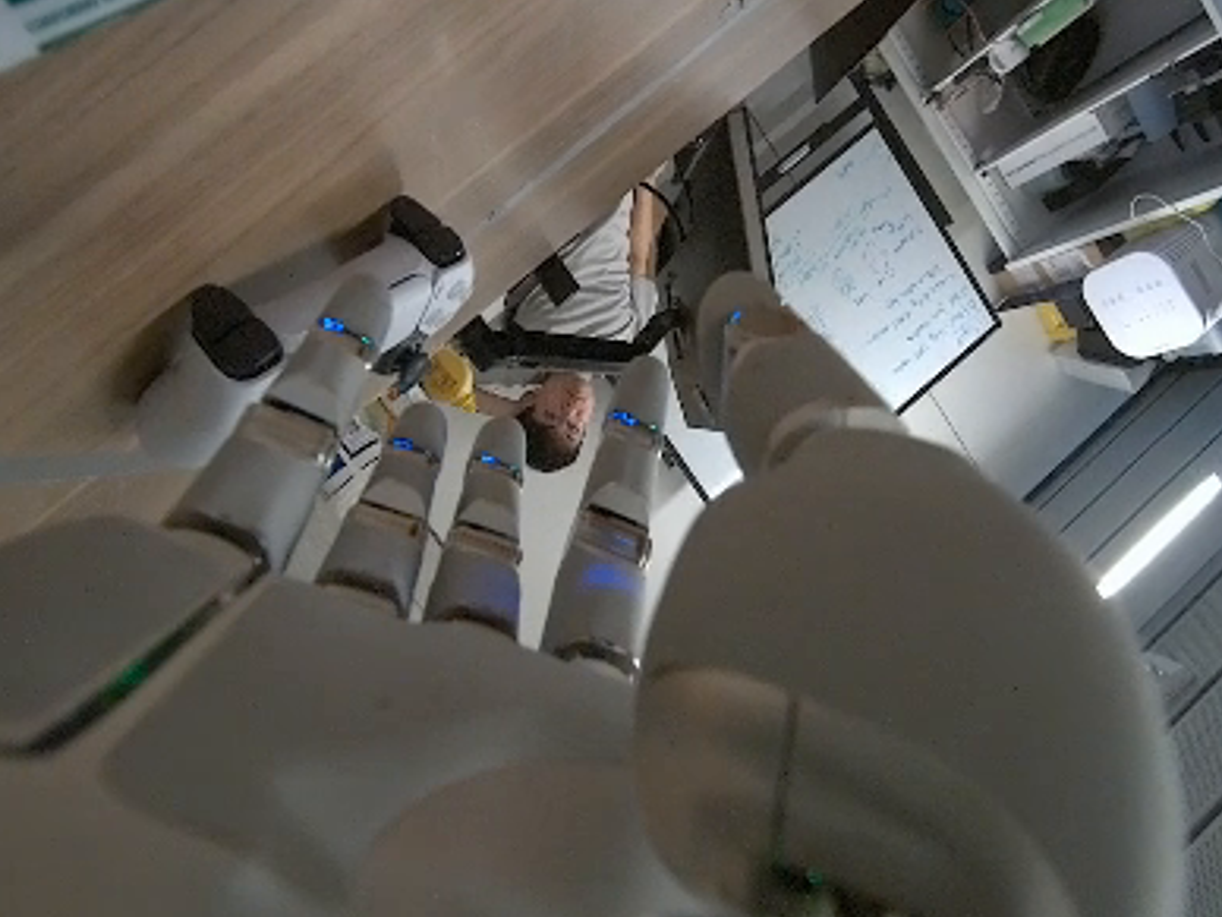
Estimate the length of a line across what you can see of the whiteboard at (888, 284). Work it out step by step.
True size ≈ 74.4 cm
Edges: (804, 183), (953, 362)
Size in the image = √((953 − 804)² + (362 − 183)²) = 233 px
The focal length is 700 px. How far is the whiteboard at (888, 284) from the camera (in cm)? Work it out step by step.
Distance from the camera = focal length × true size ÷ size in the image = 700 × 74.4 ÷ 233 = 223.5 cm
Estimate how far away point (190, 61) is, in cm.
16.3
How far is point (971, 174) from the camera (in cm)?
236.9
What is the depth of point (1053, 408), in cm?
268.1
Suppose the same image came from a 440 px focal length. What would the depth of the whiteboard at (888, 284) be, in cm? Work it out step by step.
Distance from the camera = focal length × true size ÷ size in the image = 440 × 74.4 ÷ 233 = 140.5 cm
